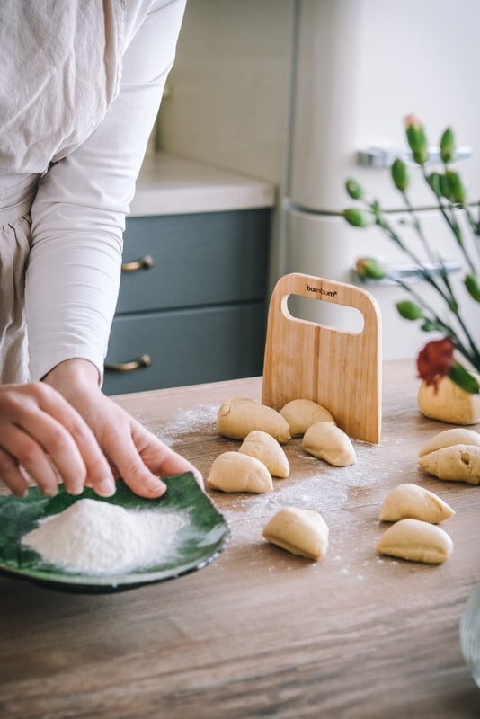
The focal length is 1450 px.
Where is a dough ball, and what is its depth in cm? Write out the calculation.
Position in the image: (416, 542)
Edges: (380, 537), (452, 546)
Apparent size = sqrt((452 - 380)^2 + (546 - 537)^2) = 73 px
Physical size ≈ 8.2 cm
Depth = focal length * physical size / apparent size = 1450 * 8.2 / 73 = 162.9 cm
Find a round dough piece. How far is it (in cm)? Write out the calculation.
Position in the image: (413, 505)
Edges: (382, 503), (453, 510)
Apparent size = sqrt((453 - 382)^2 + (510 - 503)^2) = 71 px
Physical size ≈ 8.4 cm
Depth = focal length * physical size / apparent size = 1450 * 8.4 / 71 = 171.5 cm
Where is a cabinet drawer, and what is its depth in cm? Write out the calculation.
Position in the image: (186, 347)
Edges: (107, 359), (263, 334)
Apparent size = sqrt((263 - 107)^2 + (359 - 334)^2) = 158 px
Physical size ≈ 34.4 cm
Depth = focal length * physical size / apparent size = 1450 * 34.4 / 158 = 315.7 cm
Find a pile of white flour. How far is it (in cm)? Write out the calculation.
Position in the image: (104, 537)
Edges: (23, 541), (185, 523)
Apparent size = sqrt((185 - 23)^2 + (541 - 523)^2) = 163 px
Physical size ≈ 17.2 cm
Depth = focal length * physical size / apparent size = 1450 * 17.2 / 163 = 153.0 cm
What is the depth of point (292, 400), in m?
2.047
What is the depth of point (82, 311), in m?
1.875
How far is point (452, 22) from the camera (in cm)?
302.8
